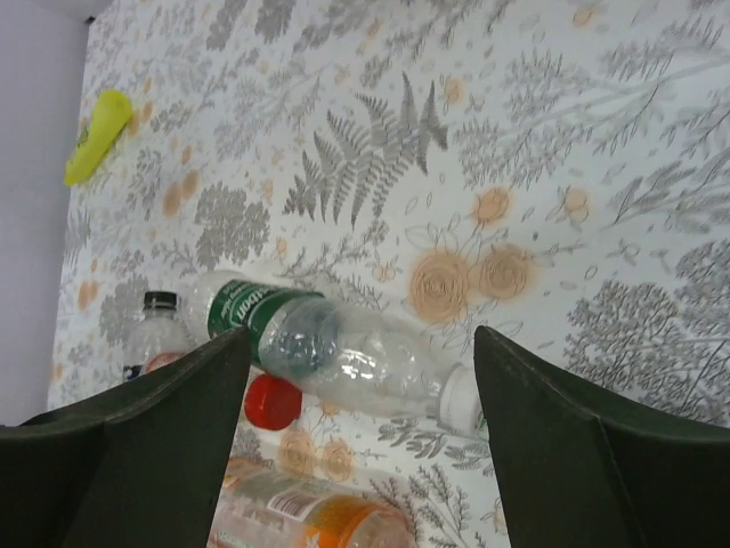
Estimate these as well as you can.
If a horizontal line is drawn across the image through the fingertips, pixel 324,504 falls below it.
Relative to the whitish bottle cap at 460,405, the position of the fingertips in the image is higher.
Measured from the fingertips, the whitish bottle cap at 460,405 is 90 mm away.
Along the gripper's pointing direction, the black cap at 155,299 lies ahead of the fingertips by 180 mm.
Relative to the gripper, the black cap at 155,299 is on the left.
